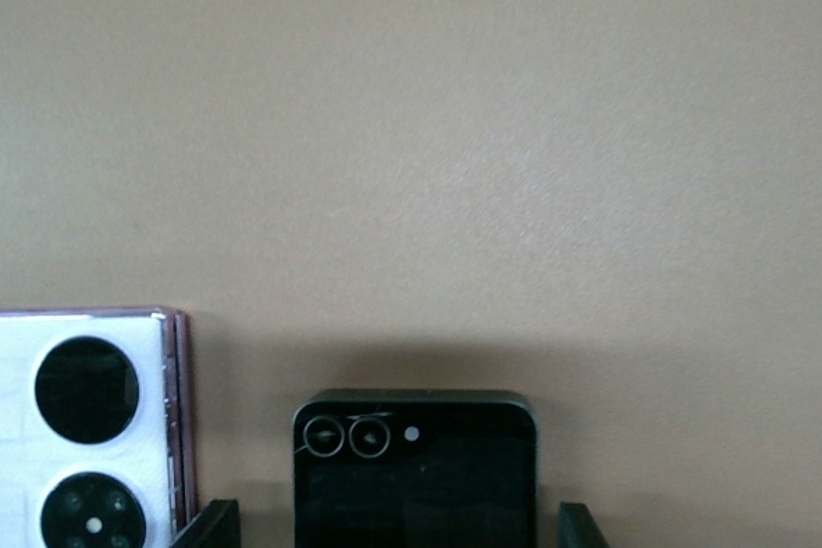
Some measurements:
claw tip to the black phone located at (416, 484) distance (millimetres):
16
